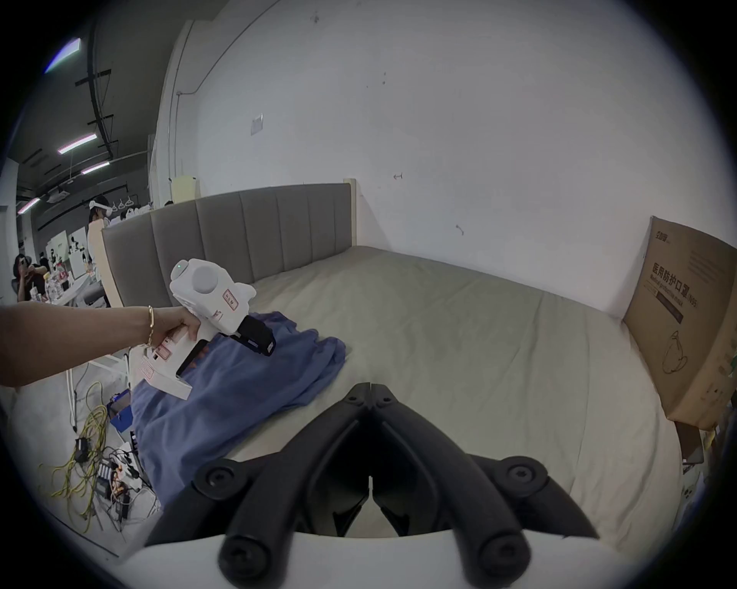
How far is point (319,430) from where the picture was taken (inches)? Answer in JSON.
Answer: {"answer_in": 2.8}
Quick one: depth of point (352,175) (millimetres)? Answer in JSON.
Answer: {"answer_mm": 1122}
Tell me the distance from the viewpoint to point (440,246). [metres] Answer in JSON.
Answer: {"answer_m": 1.003}
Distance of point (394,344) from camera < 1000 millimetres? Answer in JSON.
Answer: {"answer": true}
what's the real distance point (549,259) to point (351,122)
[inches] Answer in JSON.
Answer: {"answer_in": 48.0}
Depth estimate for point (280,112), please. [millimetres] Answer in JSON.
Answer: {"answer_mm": 1211}
